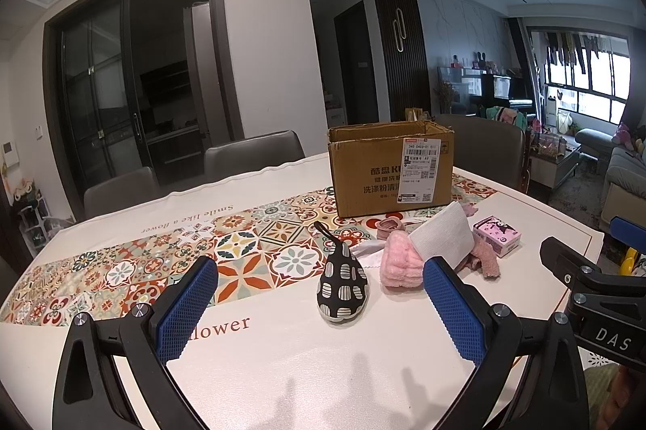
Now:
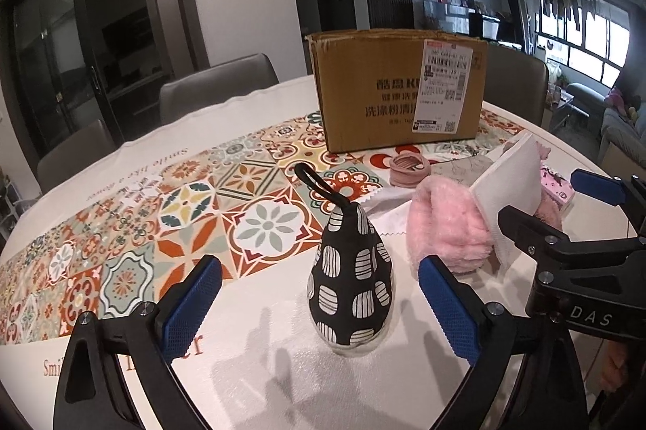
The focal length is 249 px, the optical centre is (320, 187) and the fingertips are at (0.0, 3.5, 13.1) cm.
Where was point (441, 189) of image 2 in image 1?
[394, 237]
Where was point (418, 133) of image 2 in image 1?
[402, 203]
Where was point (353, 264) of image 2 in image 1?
[339, 270]
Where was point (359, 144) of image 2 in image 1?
[360, 212]
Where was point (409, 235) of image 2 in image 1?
[381, 267]
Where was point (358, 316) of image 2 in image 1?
[341, 298]
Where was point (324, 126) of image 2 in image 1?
[336, 199]
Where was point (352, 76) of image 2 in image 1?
[354, 167]
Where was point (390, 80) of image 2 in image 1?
[380, 167]
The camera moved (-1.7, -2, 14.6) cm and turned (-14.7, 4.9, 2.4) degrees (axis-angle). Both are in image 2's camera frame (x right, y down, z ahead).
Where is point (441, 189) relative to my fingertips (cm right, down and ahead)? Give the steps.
In image 1: (394, 237)
Lens distortion: too large to triangulate
Estimated depth ~ 15.8 cm
Right of the camera ~ 8.4 cm
Down from the camera ~ 0.1 cm
Offset = (right, down, depth) - fingertips = (8.4, 0.1, 15.8) - (0.0, 3.5, 13.1) = (8.4, -3.4, 2.7) cm
Between the fingers? no
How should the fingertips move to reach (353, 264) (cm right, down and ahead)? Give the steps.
In image 1: (339, 270)
Lens distortion: small
With the camera's turn undone = (339, 270) rotated by (14.7, -4.9, -2.4) degrees = (319, 203)
Parallax in y = 203 - 264 = -61 px
Pixels from centre = 203 - 187 = 16 px
Depth = (focal length * move down - pixels from centre * move ahead) / parallax = (249 * (-2) - 16 * 14.6) / (-61) = (-498 - 233.6) / (-61) = -731.6 / (-61) = 12.0 cm
Right of the camera ~ 1.6 cm
Down from the camera ~ 3.9 cm
Offset = (right, down, depth) - fingertips = (1.6, 3.9, 12.0) - (0.0, 3.5, 13.1) = (1.6, 0.4, -1.1) cm
Between the fingers? yes
